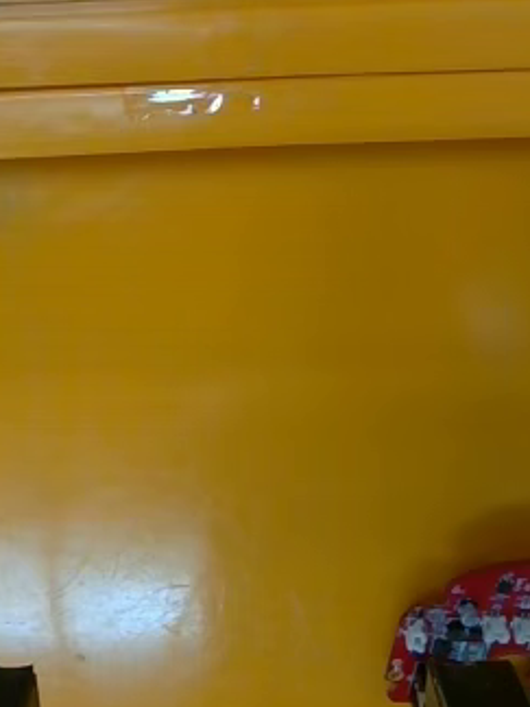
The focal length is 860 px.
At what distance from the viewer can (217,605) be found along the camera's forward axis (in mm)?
318

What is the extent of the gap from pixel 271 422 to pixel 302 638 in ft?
0.292

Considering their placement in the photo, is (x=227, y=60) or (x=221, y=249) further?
(x=221, y=249)

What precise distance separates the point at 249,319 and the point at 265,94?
0.326 ft

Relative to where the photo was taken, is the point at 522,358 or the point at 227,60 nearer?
the point at 227,60

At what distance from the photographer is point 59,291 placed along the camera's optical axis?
270 mm

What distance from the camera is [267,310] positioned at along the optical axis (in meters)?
0.276

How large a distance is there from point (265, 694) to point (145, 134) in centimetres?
23.0

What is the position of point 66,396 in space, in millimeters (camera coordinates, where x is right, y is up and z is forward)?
(-66, -14, 284)

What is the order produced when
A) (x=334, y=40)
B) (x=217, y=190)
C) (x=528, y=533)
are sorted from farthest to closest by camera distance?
(x=528, y=533) → (x=217, y=190) → (x=334, y=40)

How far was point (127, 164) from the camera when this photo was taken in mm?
256

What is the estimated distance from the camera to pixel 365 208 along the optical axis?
0.871ft

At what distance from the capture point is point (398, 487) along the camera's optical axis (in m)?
0.303

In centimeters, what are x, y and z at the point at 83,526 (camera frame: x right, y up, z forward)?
(-6.3, -6.0, 30.3)

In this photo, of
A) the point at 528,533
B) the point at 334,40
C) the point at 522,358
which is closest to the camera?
the point at 334,40

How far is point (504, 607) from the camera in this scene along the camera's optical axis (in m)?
0.308

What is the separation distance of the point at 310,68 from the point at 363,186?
78mm

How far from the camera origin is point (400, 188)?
0.264m

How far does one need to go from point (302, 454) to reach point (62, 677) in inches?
5.01

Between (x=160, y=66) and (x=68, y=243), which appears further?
(x=68, y=243)

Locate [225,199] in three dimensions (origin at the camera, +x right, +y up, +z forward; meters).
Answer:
(-0.012, 0.048, 0.262)

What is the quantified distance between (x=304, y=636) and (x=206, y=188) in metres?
0.170

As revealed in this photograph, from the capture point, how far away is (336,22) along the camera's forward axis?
185 mm
